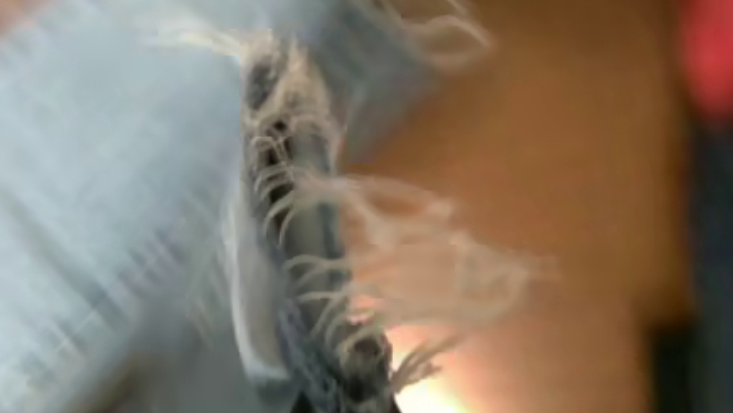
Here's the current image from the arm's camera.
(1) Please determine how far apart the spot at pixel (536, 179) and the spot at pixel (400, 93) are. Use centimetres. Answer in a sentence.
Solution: The spot at pixel (536, 179) and the spot at pixel (400, 93) are 6.6 centimeters apart.
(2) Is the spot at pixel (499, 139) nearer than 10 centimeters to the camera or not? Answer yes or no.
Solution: No
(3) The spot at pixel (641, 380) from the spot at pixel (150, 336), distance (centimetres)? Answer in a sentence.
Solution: The real-world distance between the spot at pixel (641, 380) and the spot at pixel (150, 336) is approximately 21.8 centimeters.
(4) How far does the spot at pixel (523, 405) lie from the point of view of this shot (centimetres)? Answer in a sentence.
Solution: From the viewpoint of this photo, the spot at pixel (523, 405) is 23.5 centimeters away.
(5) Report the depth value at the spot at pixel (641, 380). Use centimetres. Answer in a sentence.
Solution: Measured from the camera, the spot at pixel (641, 380) is 22.8 centimeters away.
